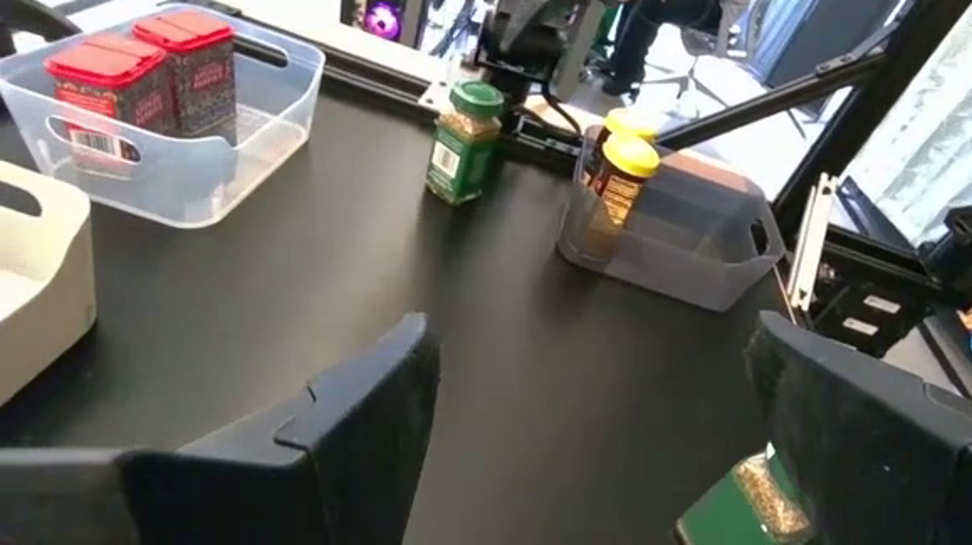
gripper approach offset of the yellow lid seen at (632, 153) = 36.8 cm
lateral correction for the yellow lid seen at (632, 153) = Right
